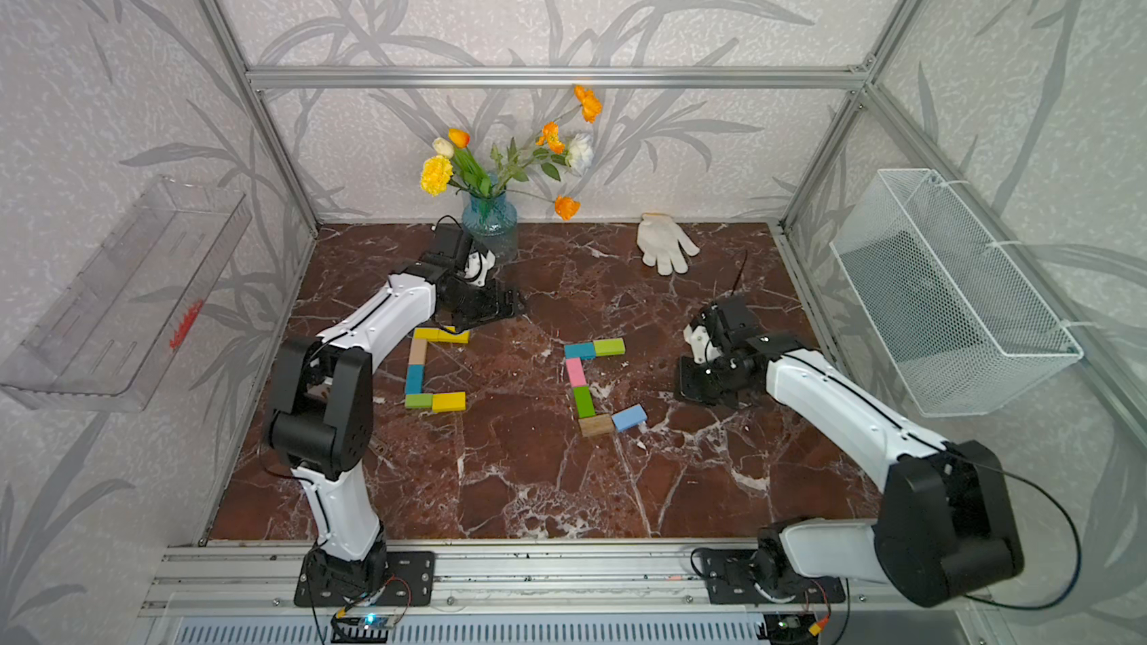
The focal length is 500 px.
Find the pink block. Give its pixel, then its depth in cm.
(577, 375), 96.3 cm
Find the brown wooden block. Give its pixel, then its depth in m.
(598, 425), 0.895 m
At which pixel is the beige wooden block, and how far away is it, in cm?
(417, 357), 99.2 cm
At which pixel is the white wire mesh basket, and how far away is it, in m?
(990, 347), 0.599 m
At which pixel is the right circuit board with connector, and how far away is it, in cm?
(793, 635), 73.6 cm
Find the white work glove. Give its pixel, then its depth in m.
(659, 239), 1.196 m
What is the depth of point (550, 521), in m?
0.804
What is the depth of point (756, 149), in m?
1.127
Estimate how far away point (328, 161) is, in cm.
113.3
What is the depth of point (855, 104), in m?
0.991
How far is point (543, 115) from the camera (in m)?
1.057
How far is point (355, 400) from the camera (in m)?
0.493
